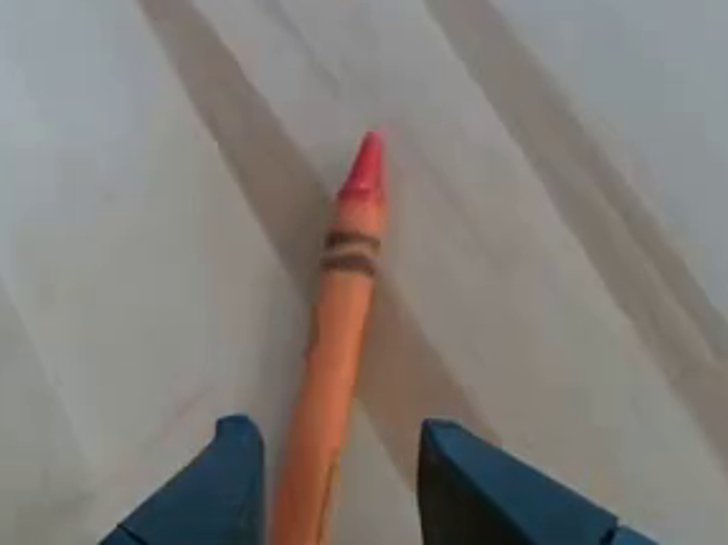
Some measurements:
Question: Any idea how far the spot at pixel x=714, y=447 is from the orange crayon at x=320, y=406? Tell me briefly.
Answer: Roughly 61 mm.

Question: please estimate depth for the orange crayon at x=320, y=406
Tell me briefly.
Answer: Approximately 129 mm.

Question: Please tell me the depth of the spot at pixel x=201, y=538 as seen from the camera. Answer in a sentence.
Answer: It's roughly 69 mm from the lens.

